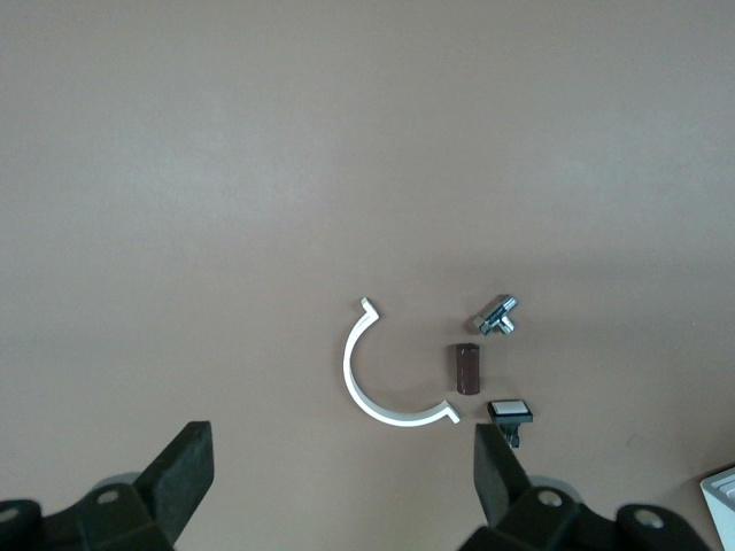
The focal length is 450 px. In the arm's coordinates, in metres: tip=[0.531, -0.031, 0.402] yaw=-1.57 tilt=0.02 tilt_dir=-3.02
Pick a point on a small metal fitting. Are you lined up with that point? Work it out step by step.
Small metal fitting: pixel (494, 320)
Going straight down, the gripper lands at: (362, 294)
Error right in the picture ≈ 0.164 m
Error up in the picture ≈ -0.035 m
Picture right, in the arm's axes = (cos(yaw), sin(yaw)) = (cos(-1.57), sin(-1.57)) = (0.001, -1.000)
Picture up, in the arm's axes = (-sin(yaw), cos(yaw)) = (1.000, 0.001)
Move = error right * picture right + error up * picture up = 0.164 * (0.001, -1.000) + (-0.035) * (1.000, 0.001) = (-0.035, -0.164) m
Goal = tip + move = (0.531, -0.031) + (-0.035, -0.164) = (0.496, -0.195) m
Distance to move = sqrt((-0.035)^2 + (-0.164)^2) = 0.168 m
Lined up (within 0.02 m)? 0.168 >= 0.02, so no
